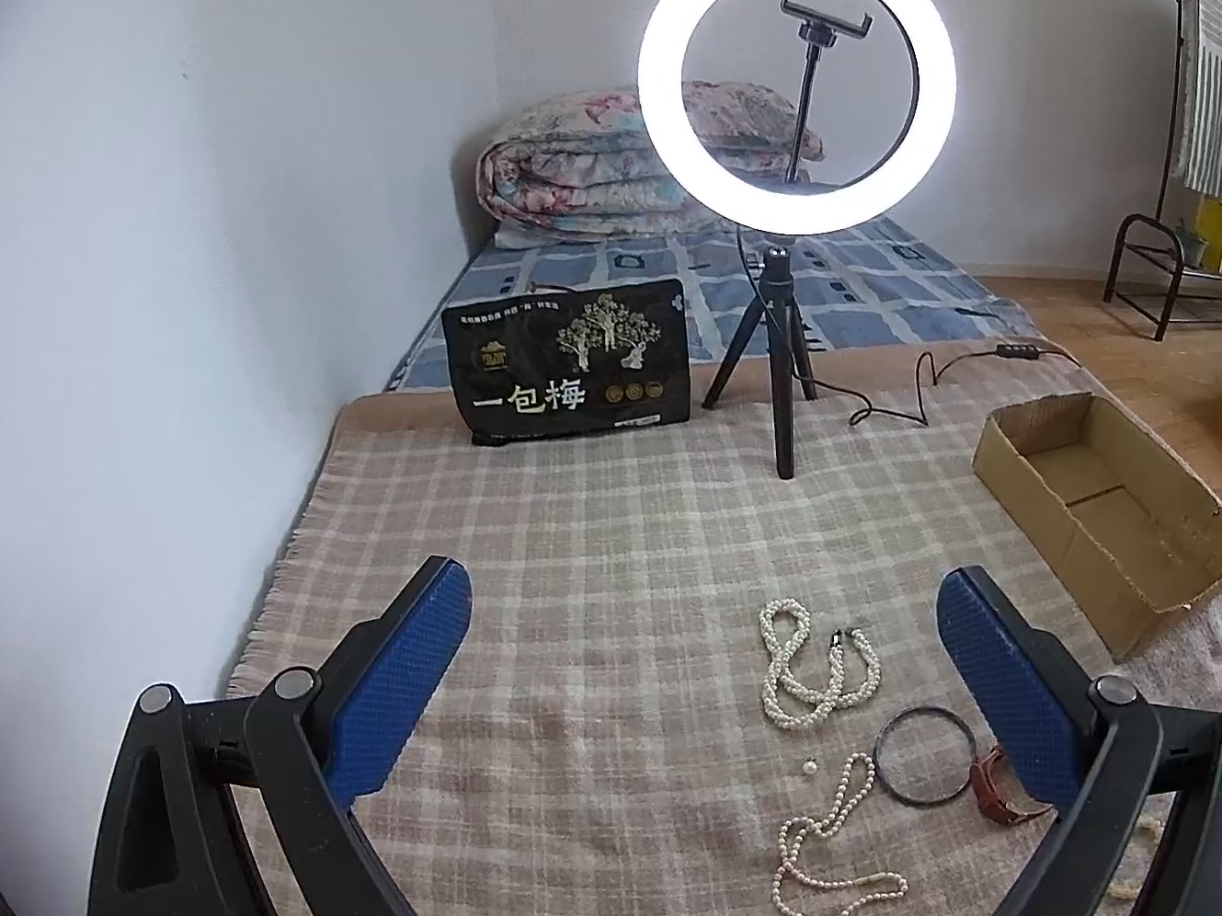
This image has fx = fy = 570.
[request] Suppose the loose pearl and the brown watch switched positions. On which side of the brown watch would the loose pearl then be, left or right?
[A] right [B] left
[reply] [A]
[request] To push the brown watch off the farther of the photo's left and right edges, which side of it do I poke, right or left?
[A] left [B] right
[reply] [B]
